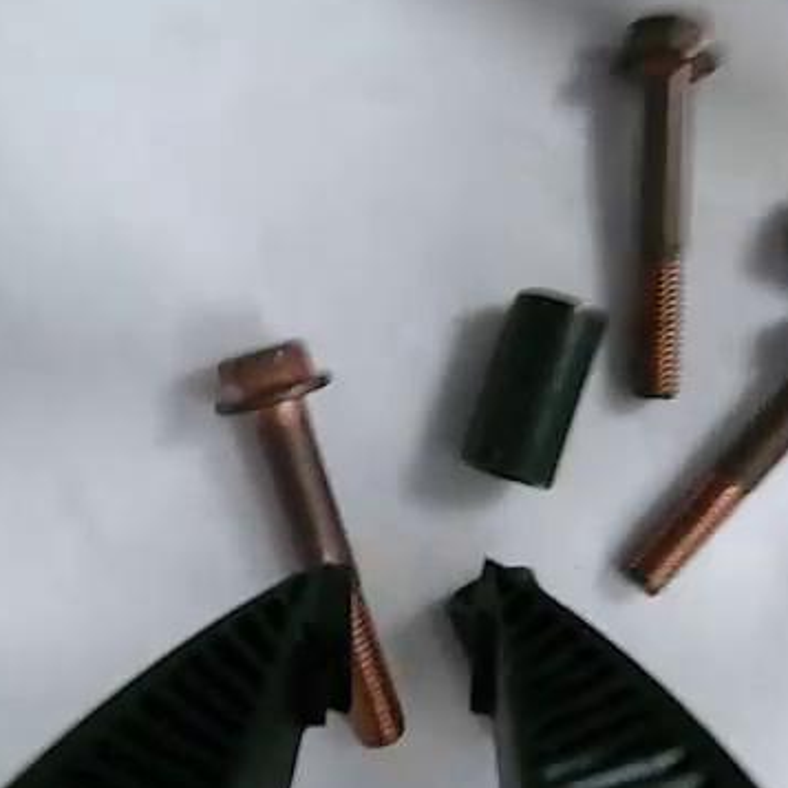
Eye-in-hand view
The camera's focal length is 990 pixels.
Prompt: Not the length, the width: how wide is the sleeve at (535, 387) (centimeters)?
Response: Looks like 1.8 cm.

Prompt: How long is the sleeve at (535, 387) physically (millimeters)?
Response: Around 35 mm, longest side.

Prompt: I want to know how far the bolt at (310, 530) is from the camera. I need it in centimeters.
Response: Its depth is about 17.3 cm.

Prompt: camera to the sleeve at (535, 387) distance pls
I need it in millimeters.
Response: Depth: 178 mm.

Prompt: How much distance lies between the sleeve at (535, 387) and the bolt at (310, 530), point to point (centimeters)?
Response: Roughly 4.7 cm.

